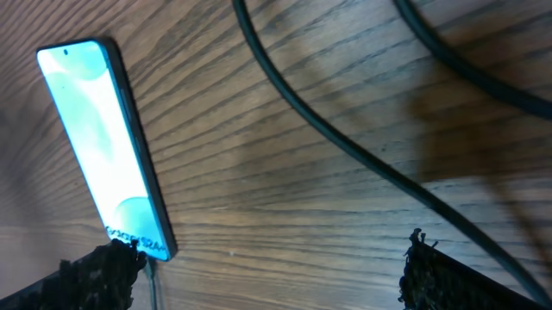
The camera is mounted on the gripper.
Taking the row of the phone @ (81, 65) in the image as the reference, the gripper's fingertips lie below it.
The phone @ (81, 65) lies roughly 6 inches from the fingertips.
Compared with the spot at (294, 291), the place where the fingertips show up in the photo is higher.
